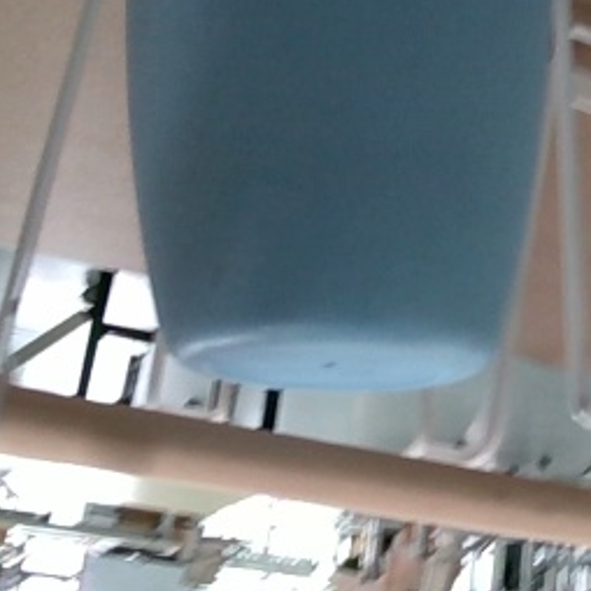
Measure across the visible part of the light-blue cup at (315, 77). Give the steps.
Real size ≈ 6.9 cm
Endpoints: (129, 77), (547, 77)
Apparent size = 547 - 129 = 418 px
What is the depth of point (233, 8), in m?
0.14
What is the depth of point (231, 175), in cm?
13.5
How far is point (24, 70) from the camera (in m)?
0.36
